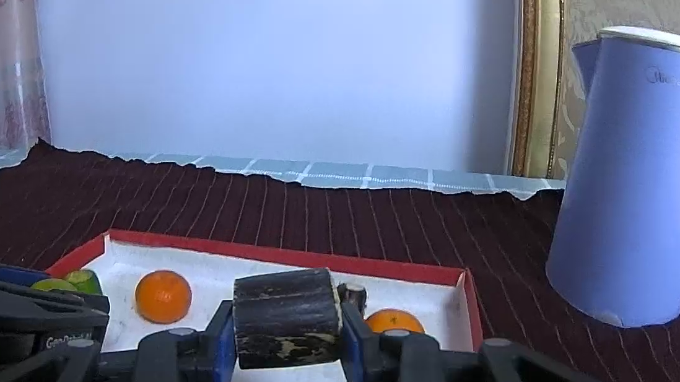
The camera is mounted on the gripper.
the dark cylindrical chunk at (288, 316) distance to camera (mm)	124
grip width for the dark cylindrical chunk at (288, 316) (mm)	29
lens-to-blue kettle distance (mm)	275
